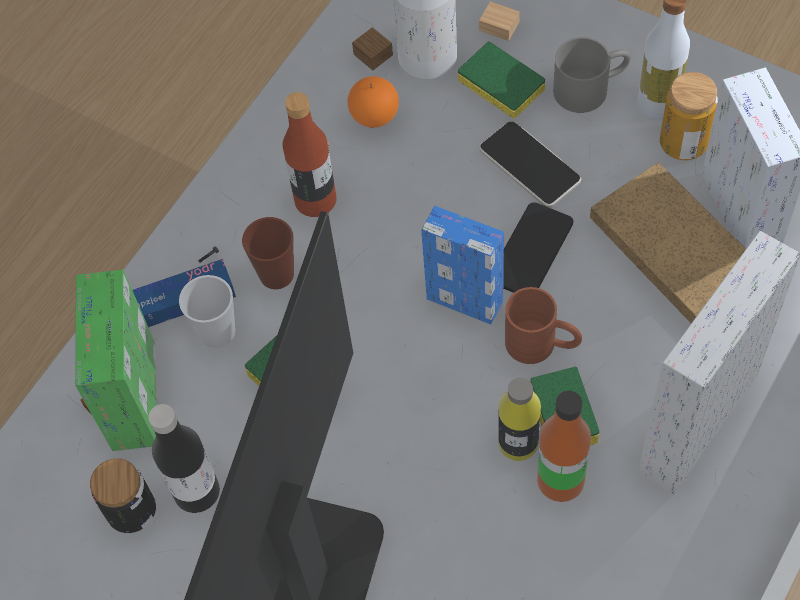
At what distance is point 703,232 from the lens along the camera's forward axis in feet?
6.636

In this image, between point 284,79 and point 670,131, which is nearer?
point 670,131

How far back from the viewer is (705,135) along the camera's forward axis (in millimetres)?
2068

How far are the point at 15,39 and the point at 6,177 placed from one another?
1.170ft

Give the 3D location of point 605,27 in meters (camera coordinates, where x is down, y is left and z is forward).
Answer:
(-0.408, -0.307, 2.236)

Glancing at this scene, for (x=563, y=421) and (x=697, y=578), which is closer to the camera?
(x=563, y=421)

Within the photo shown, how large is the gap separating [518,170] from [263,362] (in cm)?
46.2

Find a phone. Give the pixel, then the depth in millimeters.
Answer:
(530, 164), 2116 millimeters

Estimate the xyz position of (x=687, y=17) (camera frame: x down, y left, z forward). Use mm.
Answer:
(-594, -605, 3144)

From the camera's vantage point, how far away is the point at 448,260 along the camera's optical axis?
1906 mm

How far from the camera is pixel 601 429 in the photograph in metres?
1.923

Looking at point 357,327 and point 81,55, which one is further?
point 81,55

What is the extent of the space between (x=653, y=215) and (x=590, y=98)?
211 mm

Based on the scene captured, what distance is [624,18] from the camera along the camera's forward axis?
2.243 m

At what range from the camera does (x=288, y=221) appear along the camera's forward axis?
2.101 meters

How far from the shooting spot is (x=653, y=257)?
200.8cm

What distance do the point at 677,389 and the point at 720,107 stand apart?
47.4cm

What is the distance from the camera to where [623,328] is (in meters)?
1.991
